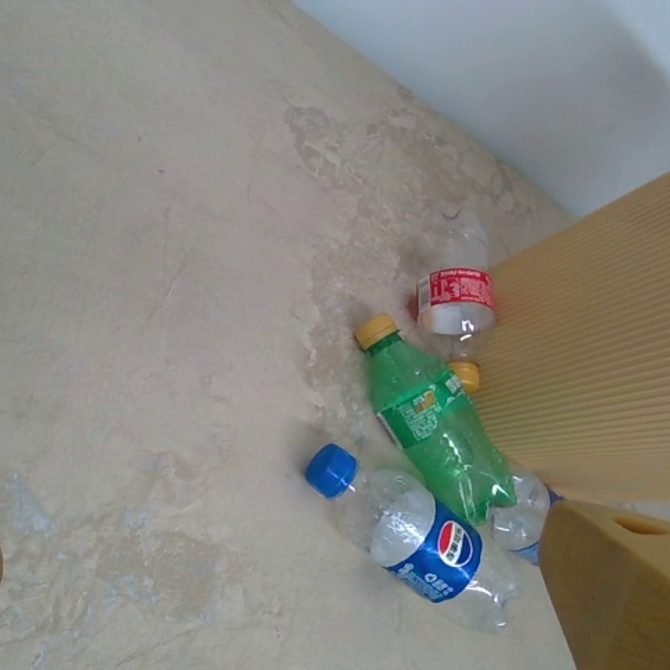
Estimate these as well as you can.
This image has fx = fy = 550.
1. After exchanging the two side halves of this picture, would the right half contain the red label at (455, 286)?
No.
2. Scanning the photo bottom row first and moving up, which gets encountered later, the red label at (455, 286) or the green bottle at (433, 426)?
The red label.
3. Swiping the blue-capped cola bottle at (412, 538) away from the gripper: right or left, from the camera's view?
Right.
